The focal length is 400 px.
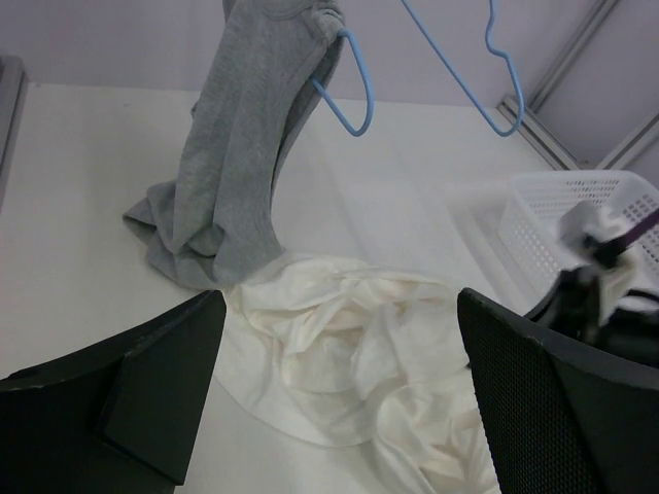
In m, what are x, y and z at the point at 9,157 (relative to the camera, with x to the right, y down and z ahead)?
(-0.423, -0.117, 0.517)

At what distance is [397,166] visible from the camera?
2.428 ft

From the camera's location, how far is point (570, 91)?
935 millimetres

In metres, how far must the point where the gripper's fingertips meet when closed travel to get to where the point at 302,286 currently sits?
0.33

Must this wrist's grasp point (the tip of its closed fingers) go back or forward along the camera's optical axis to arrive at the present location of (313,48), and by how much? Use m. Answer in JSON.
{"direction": "forward", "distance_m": 0.106}

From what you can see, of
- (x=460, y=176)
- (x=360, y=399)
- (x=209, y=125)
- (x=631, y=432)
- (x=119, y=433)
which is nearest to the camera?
(x=631, y=432)

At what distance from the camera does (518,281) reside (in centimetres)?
63.1

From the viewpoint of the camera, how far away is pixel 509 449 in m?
0.10

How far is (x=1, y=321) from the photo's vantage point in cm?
40.0

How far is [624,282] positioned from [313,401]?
308 mm

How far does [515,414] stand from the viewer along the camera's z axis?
0.10 m

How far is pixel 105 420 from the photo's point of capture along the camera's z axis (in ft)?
0.25

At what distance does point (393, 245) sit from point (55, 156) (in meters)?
0.49

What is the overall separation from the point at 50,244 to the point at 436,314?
0.46 meters

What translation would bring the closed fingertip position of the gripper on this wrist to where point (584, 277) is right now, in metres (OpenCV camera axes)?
(0.188, 0.003, 0.153)

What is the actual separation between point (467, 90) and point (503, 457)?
0.92m

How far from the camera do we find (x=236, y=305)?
1.505ft

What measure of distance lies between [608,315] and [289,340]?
301 mm

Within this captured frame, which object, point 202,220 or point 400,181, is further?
point 400,181

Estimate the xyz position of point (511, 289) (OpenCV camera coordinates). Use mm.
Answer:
(272, 65, 618)

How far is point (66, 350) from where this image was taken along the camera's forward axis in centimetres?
40.0

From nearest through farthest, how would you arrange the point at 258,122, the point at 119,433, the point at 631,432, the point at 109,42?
1. the point at 631,432
2. the point at 119,433
3. the point at 258,122
4. the point at 109,42

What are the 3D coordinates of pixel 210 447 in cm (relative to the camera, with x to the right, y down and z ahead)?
(-11.9, 19.0, 38.1)

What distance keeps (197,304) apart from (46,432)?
66 mm

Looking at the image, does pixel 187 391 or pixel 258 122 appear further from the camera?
pixel 258 122

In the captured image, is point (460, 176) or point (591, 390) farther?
point (460, 176)

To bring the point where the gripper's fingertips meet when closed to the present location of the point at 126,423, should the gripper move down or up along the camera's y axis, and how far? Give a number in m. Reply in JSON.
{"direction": "down", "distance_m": 0.018}
